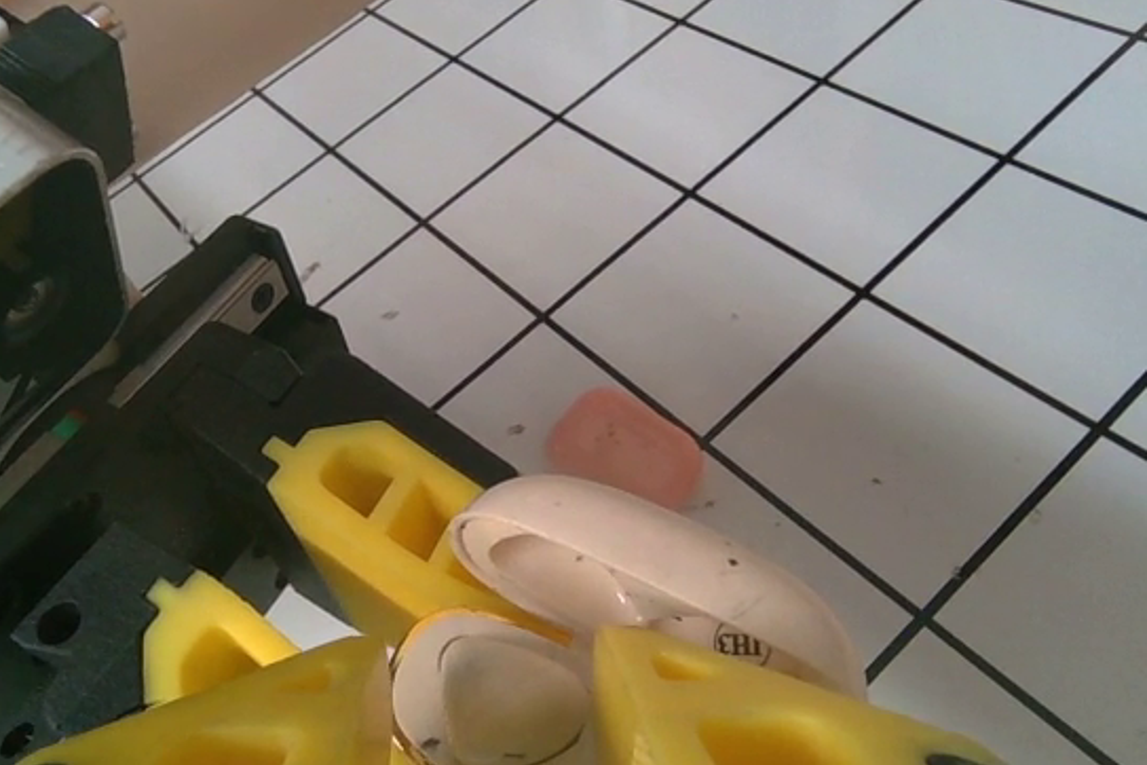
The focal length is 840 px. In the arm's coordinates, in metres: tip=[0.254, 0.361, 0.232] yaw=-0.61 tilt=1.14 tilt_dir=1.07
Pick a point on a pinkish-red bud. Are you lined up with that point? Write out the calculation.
Pinkish-red bud: pixel (626, 446)
Where the gripper would land, going straight down: (512, 706)
Offset right in the image ≈ 0.011 m
Offset up in the image ≈ 0.145 m
Image right, in the arm's axes = (cos(yaw), sin(yaw)) = (cos(-0.61), sin(-0.61)) = (0.820, -0.573)
Image up, in the arm's axes = (-sin(yaw), cos(yaw)) = (0.573, 0.820)
Move = offset right × image right + offset up × image up = 0.011 × (0.820, -0.573) + 0.145 × (0.573, 0.820) = (0.092, 0.113) m
Goal = tip + move = (0.254, 0.361) + (0.092, 0.113) = (0.346, 0.474) m
Distance to move = √(0.092² + 0.113²) = 0.146 m
Lined up (within 0.02 m)? 0.146 ≥ 0.02, so no
